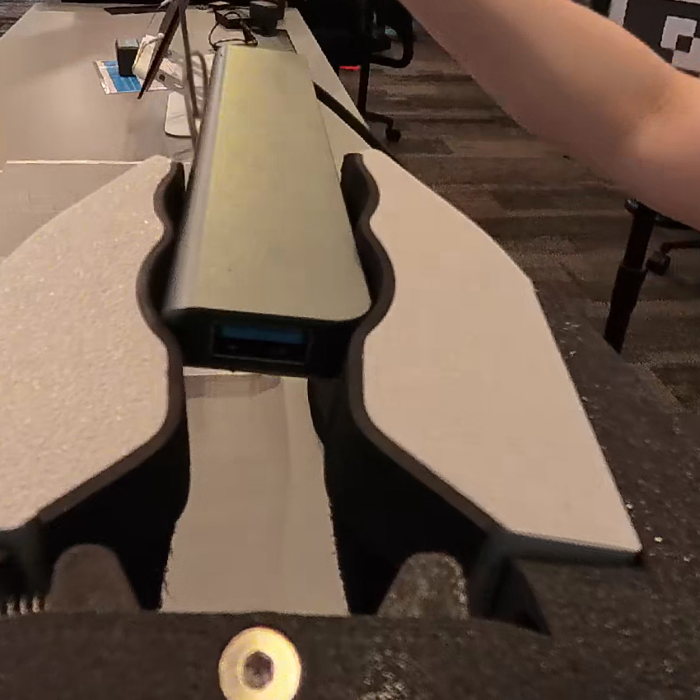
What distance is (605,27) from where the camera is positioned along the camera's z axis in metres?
0.464

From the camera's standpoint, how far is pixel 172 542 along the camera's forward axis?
1.427 ft

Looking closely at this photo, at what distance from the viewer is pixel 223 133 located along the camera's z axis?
12.3 centimetres

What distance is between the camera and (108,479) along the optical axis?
6.9 centimetres

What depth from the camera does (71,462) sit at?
6.9cm

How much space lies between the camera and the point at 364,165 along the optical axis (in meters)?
0.117

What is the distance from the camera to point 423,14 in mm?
459
